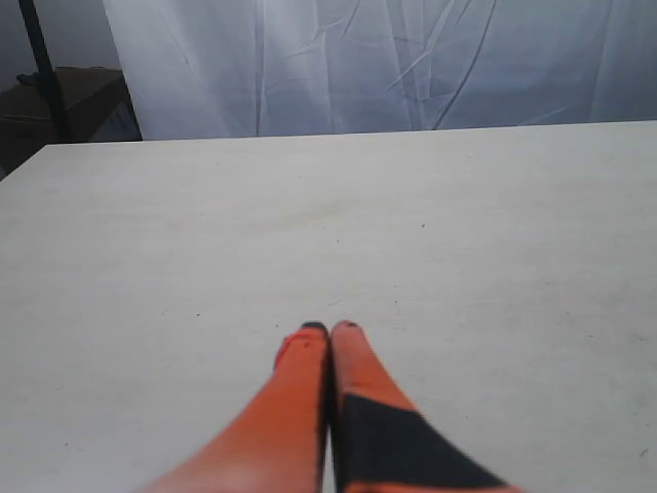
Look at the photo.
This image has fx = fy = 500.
How far does the point at <397, 52> lie from the point of view of this shot?
1: 1265 mm 2: 773 mm
Answer: 2: 773 mm
closer one? the point at <15, 197> / the point at <134, 359>
1: the point at <15, 197> 2: the point at <134, 359>
Answer: 2: the point at <134, 359>
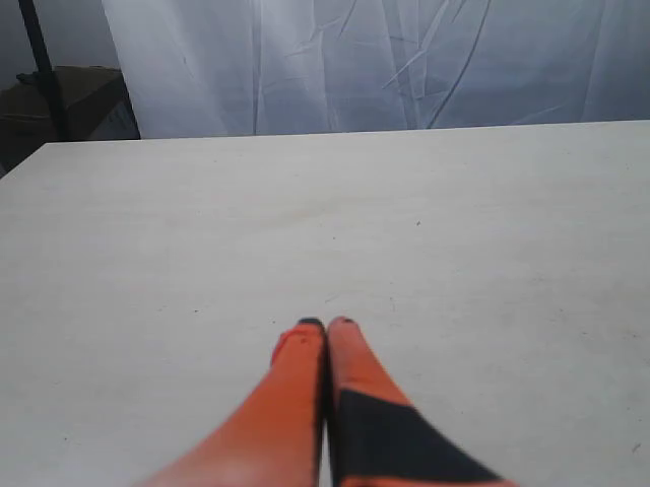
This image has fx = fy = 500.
How far does the point at <512, 419> lie from the point of view of this shot?
1: 163 mm 2: 304 mm 3: 564 mm 4: 88 mm
Answer: 2: 304 mm
closer one? the point at <248, 55> / the point at <335, 333>
1: the point at <248, 55> 2: the point at <335, 333>
Answer: 2: the point at <335, 333>
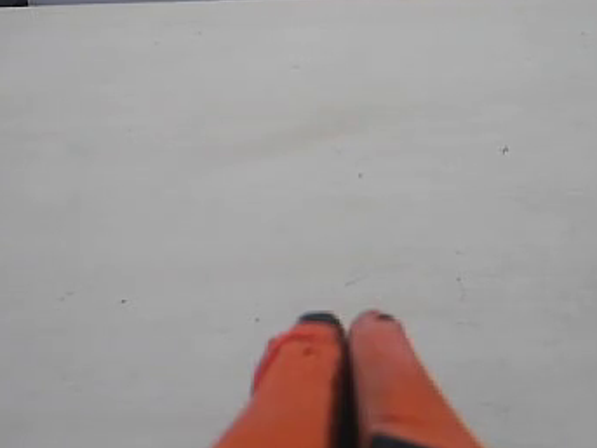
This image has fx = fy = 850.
How far does the point at <488, 295> lie from the point of view of this shot?
1: 785 mm 2: 192 mm 3: 388 mm
Answer: 3: 388 mm
closer one? the point at <23, 93> / the point at <47, 398>
1: the point at <47, 398> 2: the point at <23, 93>
Answer: 1: the point at <47, 398>
